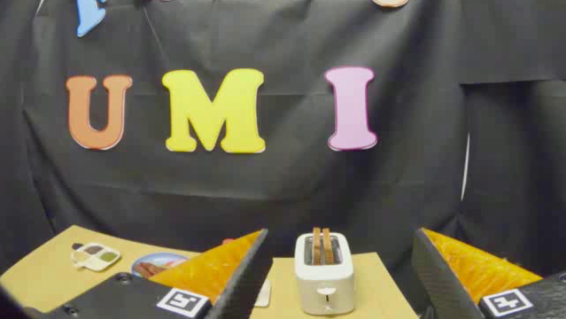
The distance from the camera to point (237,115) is 94.2 cm.
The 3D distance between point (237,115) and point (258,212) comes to 38.2 cm.
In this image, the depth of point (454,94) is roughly 84.0 cm.
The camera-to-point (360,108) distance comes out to 90.7 cm.
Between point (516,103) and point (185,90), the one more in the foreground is point (516,103).
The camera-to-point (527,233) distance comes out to 56.3 cm.
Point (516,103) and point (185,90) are 106.4 cm apart.
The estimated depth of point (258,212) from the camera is 98.5 cm.
